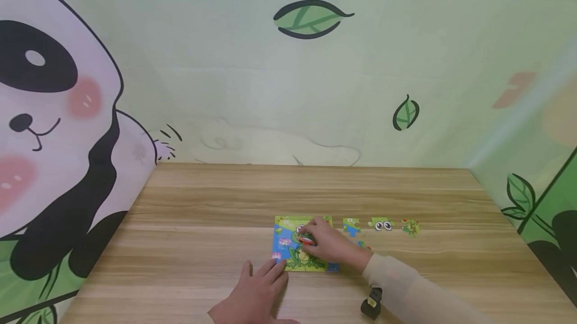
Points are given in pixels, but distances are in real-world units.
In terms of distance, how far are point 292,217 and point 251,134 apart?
274 mm

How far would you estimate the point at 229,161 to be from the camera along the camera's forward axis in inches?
29.20

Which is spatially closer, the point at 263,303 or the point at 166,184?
the point at 263,303

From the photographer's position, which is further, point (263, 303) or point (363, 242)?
point (363, 242)

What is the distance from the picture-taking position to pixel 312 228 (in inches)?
20.24

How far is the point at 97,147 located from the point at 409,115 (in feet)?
2.386

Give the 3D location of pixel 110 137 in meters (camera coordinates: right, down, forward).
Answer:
(-0.416, -0.064, 0.533)

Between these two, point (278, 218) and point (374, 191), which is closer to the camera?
point (278, 218)

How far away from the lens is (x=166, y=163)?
0.739 m

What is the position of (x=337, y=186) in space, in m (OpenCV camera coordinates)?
(0.133, 0.080, 0.690)

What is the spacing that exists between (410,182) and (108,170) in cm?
79.9

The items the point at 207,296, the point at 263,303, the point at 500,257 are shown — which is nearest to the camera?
the point at 263,303

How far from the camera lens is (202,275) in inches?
19.71

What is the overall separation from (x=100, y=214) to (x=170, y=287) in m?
0.234

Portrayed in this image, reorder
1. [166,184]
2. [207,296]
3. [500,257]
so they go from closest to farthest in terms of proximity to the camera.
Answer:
1. [207,296]
2. [500,257]
3. [166,184]

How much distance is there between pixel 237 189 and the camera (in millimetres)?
677

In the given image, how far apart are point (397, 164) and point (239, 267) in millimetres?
564

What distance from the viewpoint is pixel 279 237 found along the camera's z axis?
567 mm

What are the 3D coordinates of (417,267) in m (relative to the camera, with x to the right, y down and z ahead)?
(0.278, 0.259, 0.517)

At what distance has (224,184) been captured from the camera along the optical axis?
69.0 centimetres

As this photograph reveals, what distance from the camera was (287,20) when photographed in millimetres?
417

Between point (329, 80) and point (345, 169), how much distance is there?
31.5 cm

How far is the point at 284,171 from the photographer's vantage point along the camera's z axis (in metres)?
0.733
